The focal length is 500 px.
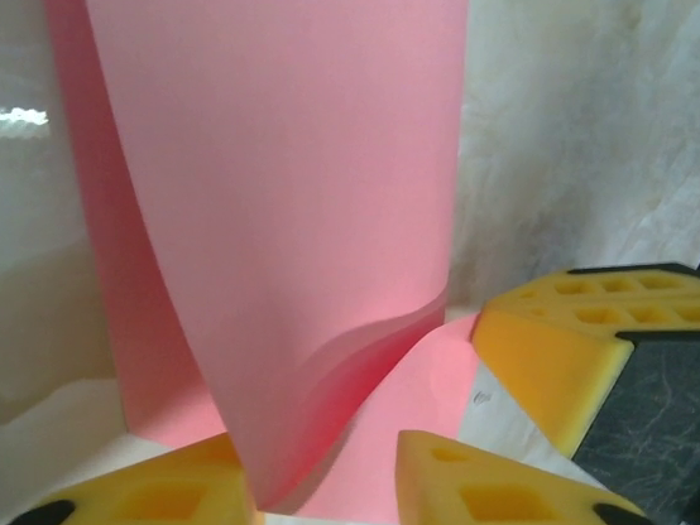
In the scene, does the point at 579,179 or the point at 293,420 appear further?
the point at 579,179

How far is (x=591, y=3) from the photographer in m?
0.165

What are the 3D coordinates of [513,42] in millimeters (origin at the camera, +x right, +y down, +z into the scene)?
(46, -62, 142)

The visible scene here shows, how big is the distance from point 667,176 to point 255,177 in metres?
0.264

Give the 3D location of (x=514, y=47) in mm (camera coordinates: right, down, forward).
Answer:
(47, -61, 143)

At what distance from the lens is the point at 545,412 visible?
0.119 m

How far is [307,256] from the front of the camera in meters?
0.105

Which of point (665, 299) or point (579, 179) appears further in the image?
point (579, 179)

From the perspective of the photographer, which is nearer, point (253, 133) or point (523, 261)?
point (253, 133)

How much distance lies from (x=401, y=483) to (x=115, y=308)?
0.059 metres

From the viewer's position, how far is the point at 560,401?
116 mm

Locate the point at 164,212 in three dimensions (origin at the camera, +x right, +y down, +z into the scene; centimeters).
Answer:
(-3.1, -0.8, 8.3)

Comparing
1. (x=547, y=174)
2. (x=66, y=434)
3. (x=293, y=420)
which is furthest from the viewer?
(x=547, y=174)

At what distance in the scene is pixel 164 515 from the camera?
2.73 inches

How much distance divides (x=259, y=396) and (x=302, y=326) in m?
0.018

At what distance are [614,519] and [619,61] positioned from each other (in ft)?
0.603

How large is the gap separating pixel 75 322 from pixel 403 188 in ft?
0.253

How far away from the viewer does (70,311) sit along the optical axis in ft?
0.260

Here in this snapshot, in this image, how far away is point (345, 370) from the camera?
12.1 centimetres

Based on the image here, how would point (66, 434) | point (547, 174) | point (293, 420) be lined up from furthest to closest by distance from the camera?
1. point (547, 174)
2. point (293, 420)
3. point (66, 434)

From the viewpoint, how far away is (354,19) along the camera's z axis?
9.8cm

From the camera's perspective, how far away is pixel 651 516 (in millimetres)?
121

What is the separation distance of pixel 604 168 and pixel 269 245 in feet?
0.562
